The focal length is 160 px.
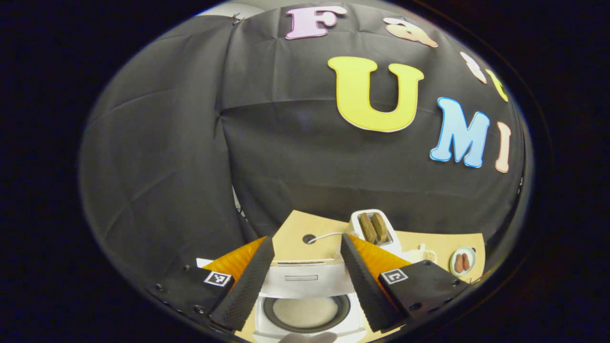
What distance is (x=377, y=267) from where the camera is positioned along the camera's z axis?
8.0 cm

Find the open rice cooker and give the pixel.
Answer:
[305,305]

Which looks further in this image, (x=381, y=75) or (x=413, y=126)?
(x=413, y=126)

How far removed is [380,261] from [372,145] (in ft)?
1.800

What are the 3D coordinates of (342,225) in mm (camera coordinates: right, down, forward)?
(174, 277, 662)

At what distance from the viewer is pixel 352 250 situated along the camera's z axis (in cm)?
11.3

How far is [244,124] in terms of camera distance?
2.144ft

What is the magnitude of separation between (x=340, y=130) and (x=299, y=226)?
509 mm

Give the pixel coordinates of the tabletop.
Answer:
(290, 238)

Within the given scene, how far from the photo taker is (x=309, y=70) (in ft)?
1.570

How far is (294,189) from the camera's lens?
2.443ft

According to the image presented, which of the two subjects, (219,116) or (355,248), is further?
(219,116)

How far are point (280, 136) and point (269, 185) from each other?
298mm

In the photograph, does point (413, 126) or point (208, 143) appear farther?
point (208, 143)

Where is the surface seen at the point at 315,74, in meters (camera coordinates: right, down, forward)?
(0.039, -0.446, 0.481)

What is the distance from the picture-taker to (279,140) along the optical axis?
0.650 metres

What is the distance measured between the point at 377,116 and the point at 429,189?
1.551ft

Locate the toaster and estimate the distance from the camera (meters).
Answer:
[376, 231], 0.426 meters

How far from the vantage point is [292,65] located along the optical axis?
48.2cm

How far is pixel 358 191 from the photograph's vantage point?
2.156 ft
